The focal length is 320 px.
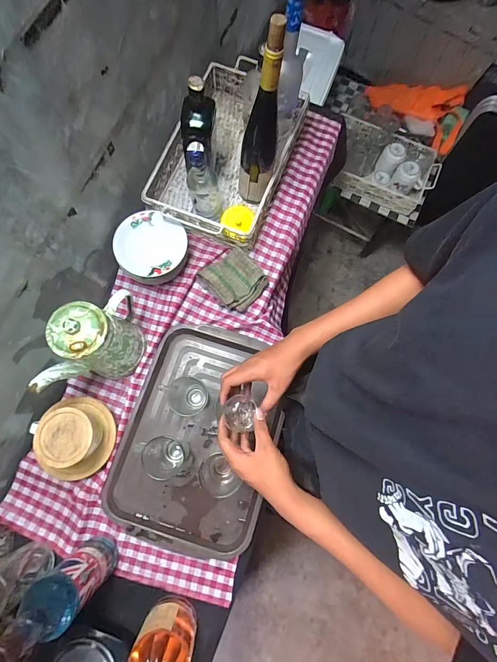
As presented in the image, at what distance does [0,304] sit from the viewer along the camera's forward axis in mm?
481

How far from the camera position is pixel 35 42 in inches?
15.28

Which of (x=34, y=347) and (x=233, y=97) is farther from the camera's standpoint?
(x=233, y=97)

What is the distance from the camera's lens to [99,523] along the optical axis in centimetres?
63.6

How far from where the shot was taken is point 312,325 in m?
0.500

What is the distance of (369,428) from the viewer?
31.0cm

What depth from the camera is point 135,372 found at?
2.259 feet

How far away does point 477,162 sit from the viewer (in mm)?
1161

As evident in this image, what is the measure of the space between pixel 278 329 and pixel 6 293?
50.9cm

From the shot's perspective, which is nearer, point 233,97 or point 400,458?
point 400,458

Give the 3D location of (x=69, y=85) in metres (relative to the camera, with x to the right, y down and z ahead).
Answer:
(-0.250, -0.345, 0.454)

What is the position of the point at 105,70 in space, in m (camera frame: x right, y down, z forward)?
(-0.227, -0.413, 0.513)

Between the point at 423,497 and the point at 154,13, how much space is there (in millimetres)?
818

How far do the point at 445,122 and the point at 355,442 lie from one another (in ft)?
4.783

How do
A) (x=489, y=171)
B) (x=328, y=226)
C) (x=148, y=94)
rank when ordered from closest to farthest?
(x=148, y=94) → (x=489, y=171) → (x=328, y=226)

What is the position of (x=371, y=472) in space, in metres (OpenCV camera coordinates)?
(0.116, 0.133, 0.304)

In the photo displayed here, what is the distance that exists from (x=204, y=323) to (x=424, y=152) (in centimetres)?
115.5

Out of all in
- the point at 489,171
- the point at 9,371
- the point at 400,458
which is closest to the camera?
the point at 400,458

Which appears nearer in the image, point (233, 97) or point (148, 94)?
point (148, 94)

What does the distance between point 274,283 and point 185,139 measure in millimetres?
348

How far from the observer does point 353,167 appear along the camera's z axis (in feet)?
3.913

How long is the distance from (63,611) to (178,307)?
1.756 ft

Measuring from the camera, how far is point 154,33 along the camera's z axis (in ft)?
1.955
